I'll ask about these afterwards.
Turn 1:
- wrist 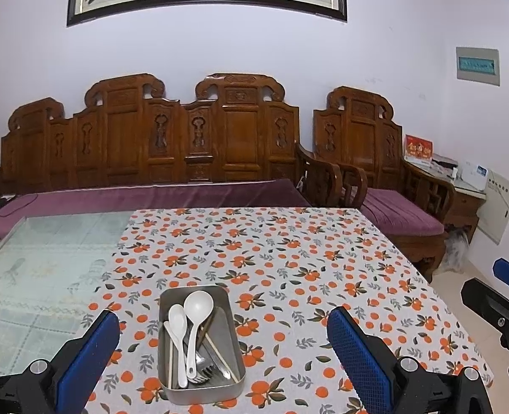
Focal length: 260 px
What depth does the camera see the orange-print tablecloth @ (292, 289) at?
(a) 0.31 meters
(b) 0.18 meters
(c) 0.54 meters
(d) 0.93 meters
(c)
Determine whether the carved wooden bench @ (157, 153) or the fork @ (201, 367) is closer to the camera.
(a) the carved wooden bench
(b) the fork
(b)
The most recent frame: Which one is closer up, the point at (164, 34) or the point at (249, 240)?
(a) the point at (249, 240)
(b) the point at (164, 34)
(a)
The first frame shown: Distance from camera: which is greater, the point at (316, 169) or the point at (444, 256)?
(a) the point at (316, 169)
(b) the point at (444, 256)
(b)
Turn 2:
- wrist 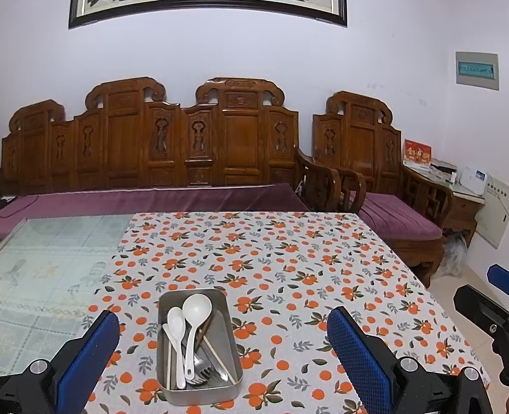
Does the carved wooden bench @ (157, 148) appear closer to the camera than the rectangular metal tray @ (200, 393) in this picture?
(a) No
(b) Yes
(a)
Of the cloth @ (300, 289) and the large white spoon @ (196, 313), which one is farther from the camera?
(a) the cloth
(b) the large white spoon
(a)
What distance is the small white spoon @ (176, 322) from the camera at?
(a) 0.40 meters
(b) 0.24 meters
(a)
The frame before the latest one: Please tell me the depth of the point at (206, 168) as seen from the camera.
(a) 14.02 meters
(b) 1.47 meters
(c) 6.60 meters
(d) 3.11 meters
(b)
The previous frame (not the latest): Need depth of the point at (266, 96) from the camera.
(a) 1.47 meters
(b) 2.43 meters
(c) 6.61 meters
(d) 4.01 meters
(a)
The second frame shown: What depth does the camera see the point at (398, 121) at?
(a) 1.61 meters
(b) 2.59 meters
(a)
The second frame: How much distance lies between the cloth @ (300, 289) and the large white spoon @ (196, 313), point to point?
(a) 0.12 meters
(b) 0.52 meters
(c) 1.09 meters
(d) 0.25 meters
(d)
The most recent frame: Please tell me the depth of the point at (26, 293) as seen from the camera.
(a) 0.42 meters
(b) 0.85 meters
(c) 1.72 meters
(a)
